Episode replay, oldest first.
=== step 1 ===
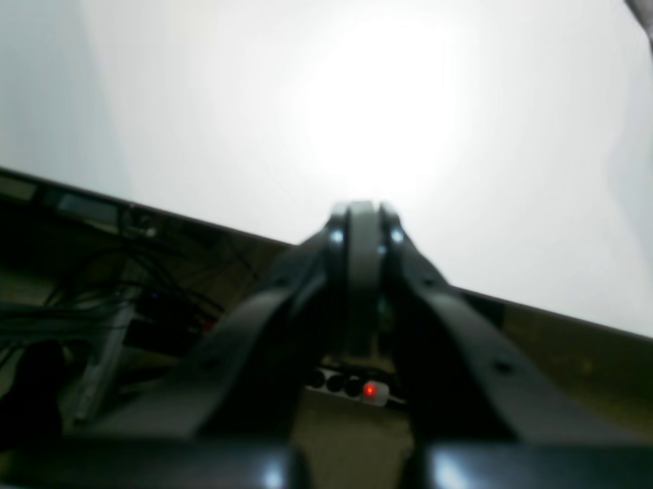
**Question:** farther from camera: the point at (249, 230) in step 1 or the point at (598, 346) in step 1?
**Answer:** The point at (598, 346) in step 1

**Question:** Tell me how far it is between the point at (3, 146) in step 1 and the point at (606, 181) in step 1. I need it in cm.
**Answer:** 38.0 cm

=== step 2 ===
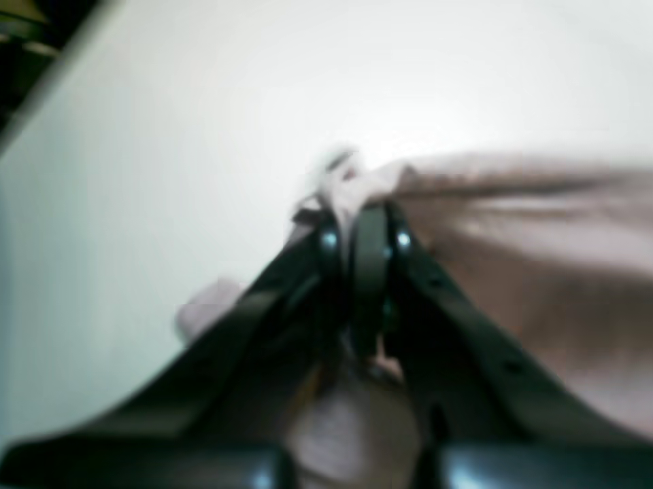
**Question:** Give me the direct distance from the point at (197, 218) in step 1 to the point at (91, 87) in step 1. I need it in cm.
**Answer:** 12.6 cm

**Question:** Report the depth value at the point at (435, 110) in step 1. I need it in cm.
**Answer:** 23.1 cm

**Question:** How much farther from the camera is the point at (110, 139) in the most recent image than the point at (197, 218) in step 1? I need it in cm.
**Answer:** 6.3 cm

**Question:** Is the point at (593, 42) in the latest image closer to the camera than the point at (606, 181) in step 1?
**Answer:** No

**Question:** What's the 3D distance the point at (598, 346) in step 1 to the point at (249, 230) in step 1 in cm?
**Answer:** 96.9 cm

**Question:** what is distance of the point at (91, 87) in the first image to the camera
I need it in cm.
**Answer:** 26.3 cm

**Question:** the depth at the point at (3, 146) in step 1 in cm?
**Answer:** 25.5 cm

